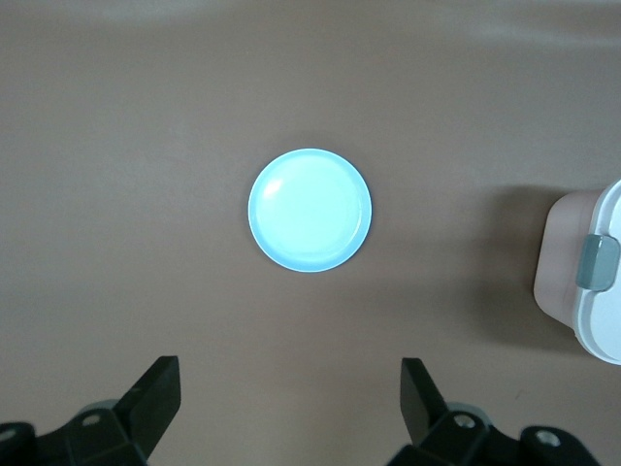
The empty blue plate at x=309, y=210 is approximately 18.9 cm in width.
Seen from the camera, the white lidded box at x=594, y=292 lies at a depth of 44.0 cm.
